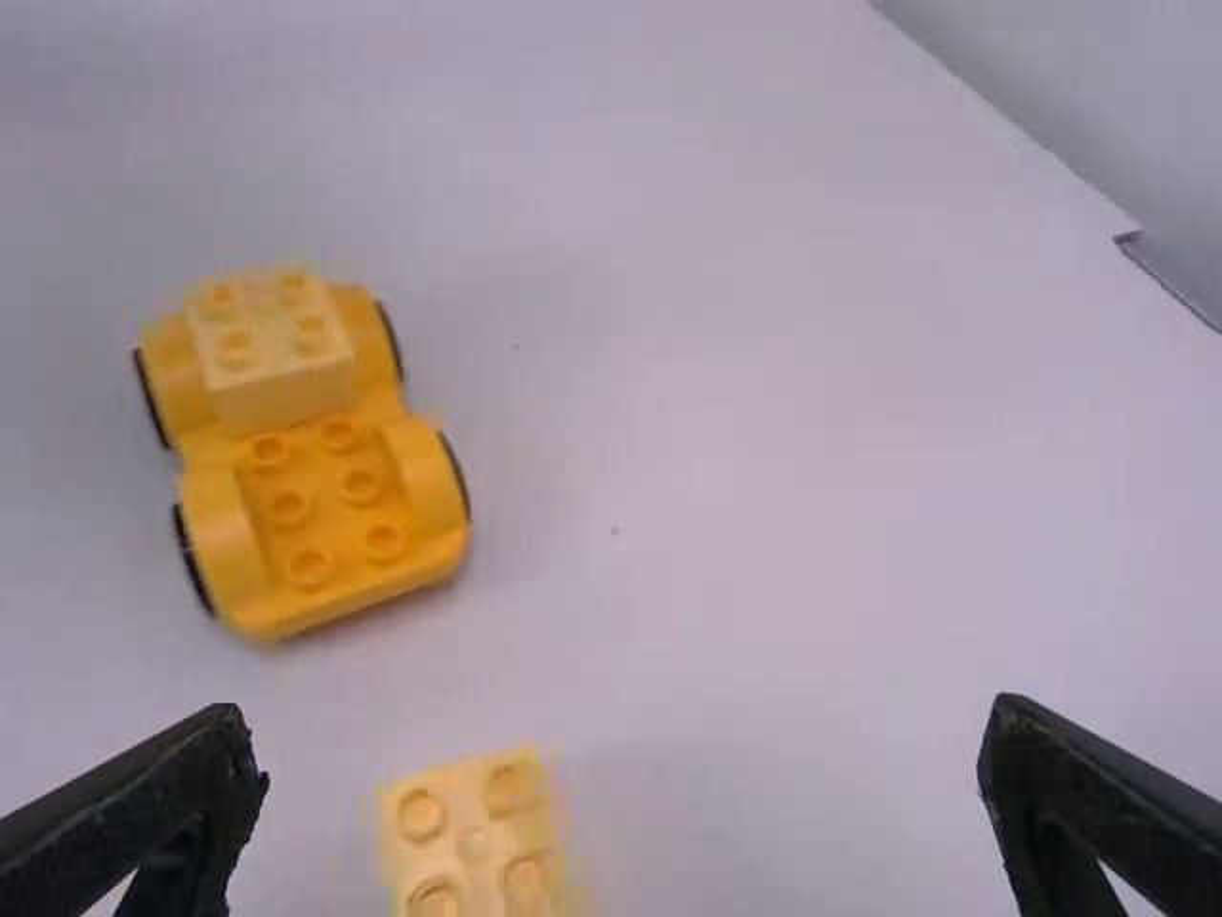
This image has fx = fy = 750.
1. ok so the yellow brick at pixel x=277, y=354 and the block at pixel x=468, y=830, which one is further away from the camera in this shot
the yellow brick
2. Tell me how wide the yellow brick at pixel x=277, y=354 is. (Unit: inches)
1.2 in
